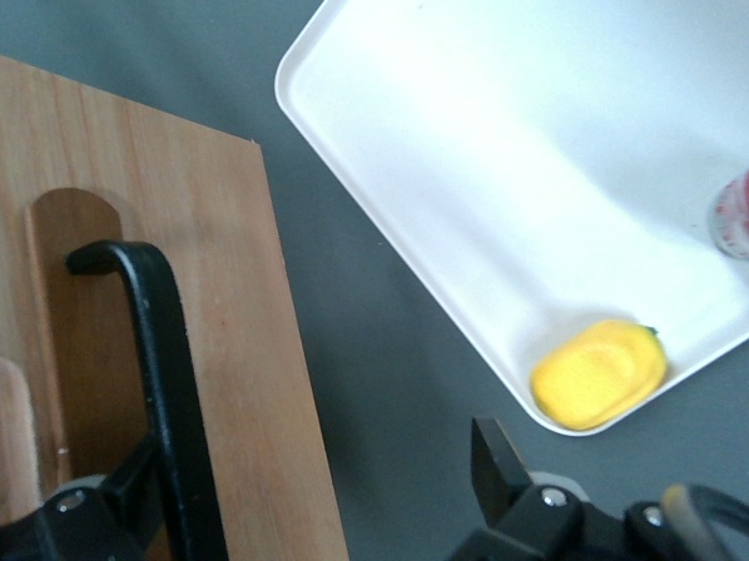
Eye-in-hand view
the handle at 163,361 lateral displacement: 3.7 cm to the left.
